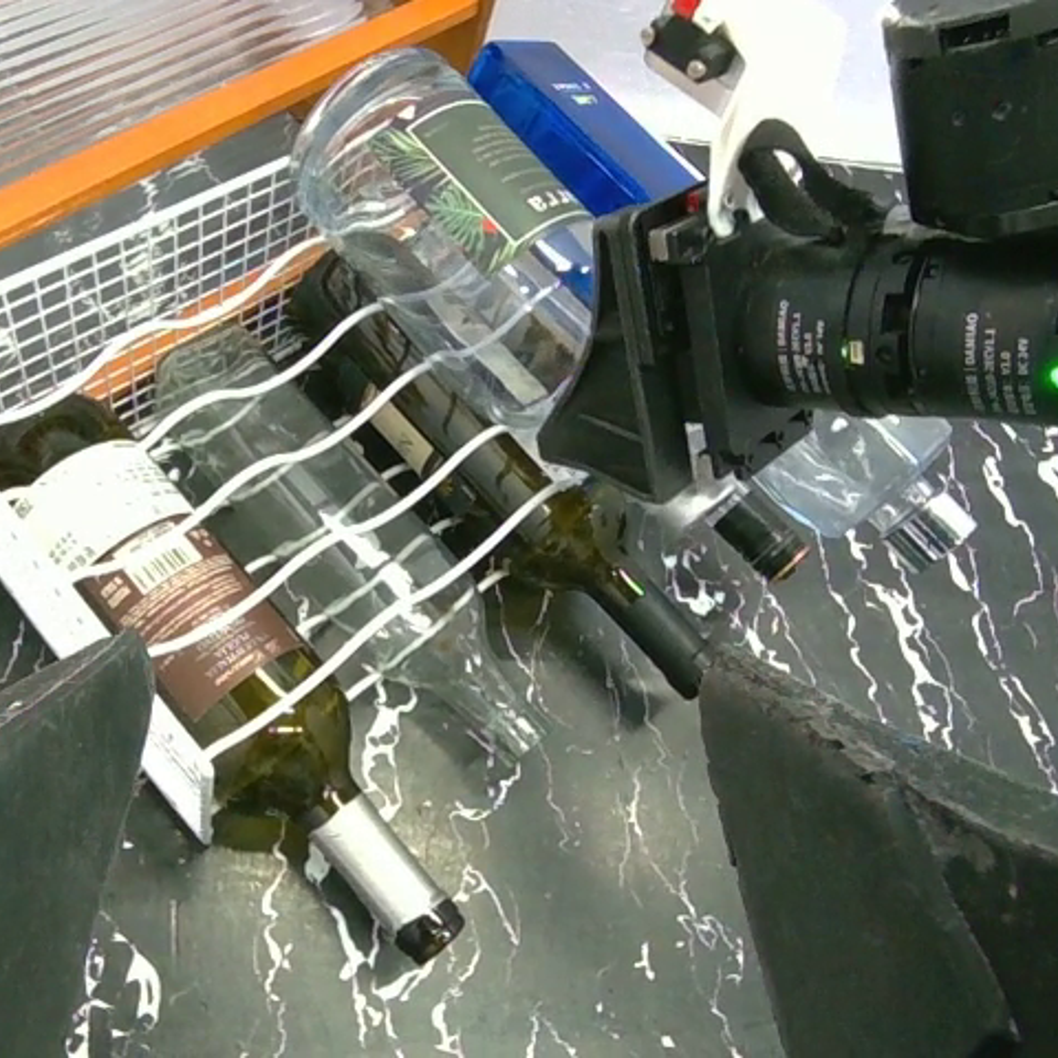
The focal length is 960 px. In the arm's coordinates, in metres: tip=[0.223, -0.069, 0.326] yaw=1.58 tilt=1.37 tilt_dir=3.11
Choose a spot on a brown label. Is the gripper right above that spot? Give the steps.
Brown label: at (168, 594)
Spot straight below the gripper: (272, 901)
Offset right in the picture ~ -0.057 m
Offset up in the picture ~ 0.108 m
Picture right, in the arm's axes = (cos(yaw), sin(yaw)) = (cos(1.58), sin(1.58)) = (-0.009, 1.000)
Picture up, in the arm's axes = (-sin(yaw), cos(yaw)) = (-1.000, -0.009)
Move = offset right * picture right + offset up * picture up = -0.057 * (-0.009, 1.000) + 0.108 * (-1.000, -0.009) = (-0.107, -0.058) m
Target = tip + move = (0.223, -0.069) + (-0.107, -0.058) = (0.116, -0.127) m
Distance to move = sqrt((-0.107)**2 + (-0.058)**2) = 0.122 m
Lined up (within 0.02 m)? 0.122 >= 0.02, so no
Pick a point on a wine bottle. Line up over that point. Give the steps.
Wine bottle: at (318, 494)
Spot straight below the gripper: (272, 901)
Offset right in the picture ~ 0.003 m
Offset up in the picture ~ 0.175 m
Picture right, in the arm's axes = (cos(yaw), sin(yaw)) = (cos(1.58), sin(1.58)) = (-0.009, 1.000)
Picture up, in the arm's axes = (-sin(yaw), cos(yaw)) = (-1.000, -0.009)
Move = offset right * picture right + offset up * picture up = 0.003 * (-0.009, 1.000) + 0.175 * (-1.000, -0.009) = (-0.175, 0.001) m
Target = tip + move = (0.223, -0.069) + (-0.175, 0.001) = (0.048, -0.068) m
Distance to move = sqrt((-0.175)**2 + 0.001**2) = 0.175 m
Lined up to begin with (within 0.02 m)? 0.175 >= 0.02, so no
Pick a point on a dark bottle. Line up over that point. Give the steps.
Dark bottle: at (98, 505)
Spot straight below the gripper: (272, 901)
Offset right in the picture ~ -0.091 m
Offset up in the picture ~ 0.145 m
Picture right, in the arm's axes = (cos(yaw), sin(yaw)) = (cos(1.58), sin(1.58)) = (-0.009, 1.000)
Picture up, in the arm's axes = (-sin(yaw), cos(yaw)) = (-1.000, -0.009)
Move = offset right * picture right + offset up * picture up = -0.091 * (-0.009, 1.000) + 0.145 * (-1.000, -0.009) = (-0.144, -0.092) m
Target = tip + move = (0.223, -0.069) + (-0.144, -0.092) = (0.079, -0.161) m
Distance to move = sqrt((-0.144)**2 + (-0.092)**2) = 0.171 m
Lined up to begin with (within 0.02 m)? 0.171 >= 0.02, so no
